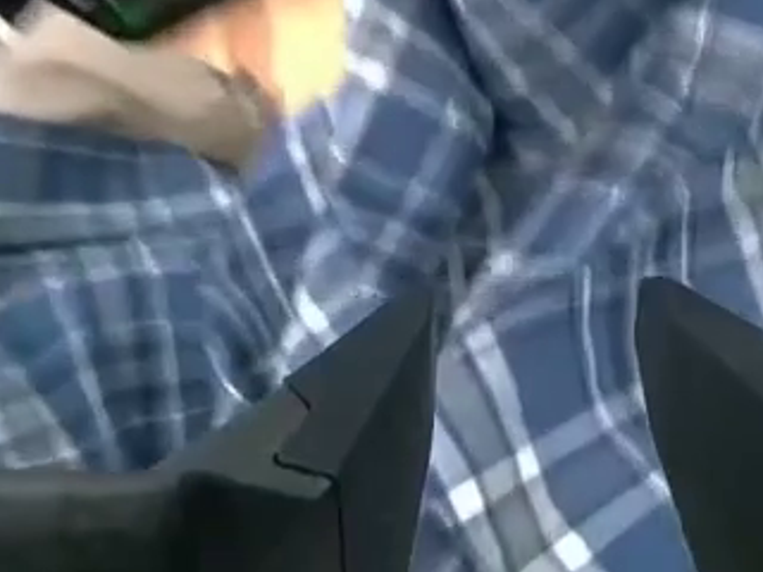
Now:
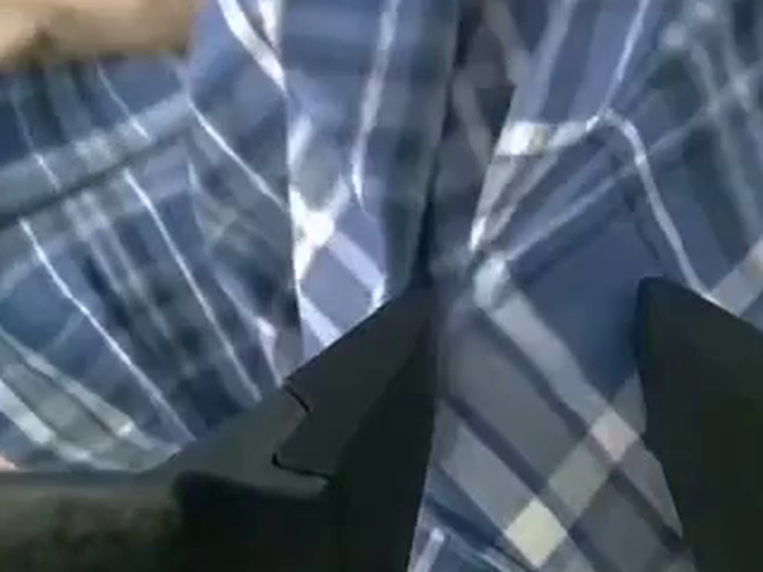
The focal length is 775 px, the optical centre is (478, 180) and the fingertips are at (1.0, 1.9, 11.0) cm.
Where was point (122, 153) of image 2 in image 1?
[142, 224]
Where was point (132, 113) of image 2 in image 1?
[161, 195]
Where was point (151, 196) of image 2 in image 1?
[157, 265]
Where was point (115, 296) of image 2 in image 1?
[100, 337]
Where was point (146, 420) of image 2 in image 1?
[88, 452]
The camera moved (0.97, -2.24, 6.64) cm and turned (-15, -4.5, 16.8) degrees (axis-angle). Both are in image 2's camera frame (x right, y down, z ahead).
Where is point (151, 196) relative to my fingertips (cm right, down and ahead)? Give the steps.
Same point in image 1: (157, 265)
Lens distortion: small
Corrected for the turn = (157, 265) rotated by (15, 4.5, -16.8) degrees = (236, 142)
Parallax in x = 236 − 151 = 85 px
Pixels from centre = 236 − 478 = -242 px
Depth = (focal length × move right − pixels from centre × move ahead) ÷ parallax = (775 × 0.97 − (-242) × 6.64) ÷ 85 = (751.75 − (-1606.88)) ÷ 85 = 2358.63 ÷ 85 = 27.7 cm
Right of the camera = (x − centre x) × depth ÷ focal length = (151 − 478) × 27.7 ÷ 775 = -11.7 cm
Down from the camera = (y − centre y) × depth ÷ focal length = (196 − 180) × 27.7 ÷ 775 = 0.6 cm
Offset = (right, down, depth) − fingertips = (-11.7, 0.6, 27.7) − (1.0, 1.9, 11.0) = (-12.7, -1.3, 16.7) cm
Between the fingers? no
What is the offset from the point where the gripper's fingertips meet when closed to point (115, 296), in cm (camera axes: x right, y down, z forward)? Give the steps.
Same point in image 1: (100, 337)
Lens distortion: small
Corrected for the turn = (100, 337) rotated by (15, 4.5, -16.8) degrees = (212, 220)
Parallax in x = 212 − 115 = 97 px
Pixels from centre = 212 − 478 = -266 px
Depth = (focal length × move right − pixels from centre × move ahead) ÷ parallax = (775 × 0.97 − (-266) × 6.64) ÷ 97 = (751.75 − (-1766.24)) ÷ 97 = 2517.99 ÷ 97 = 26.0 cm
Right of the camera = (x − centre x) × depth ÷ focal length = (115 − 478) × 26.0 ÷ 775 = -12.2 cm
Down from the camera = (y − centre y) × depth ÷ focal length = (296 − 180) × 26.0 ÷ 775 = 3.9 cm
Offset = (right, down, depth) − fingertips = (-12.2, 3.9, 26.0) − (1.0, 1.9, 11.0) = (-13.2, 2.0, 15.0) cm
Between the fingers? no
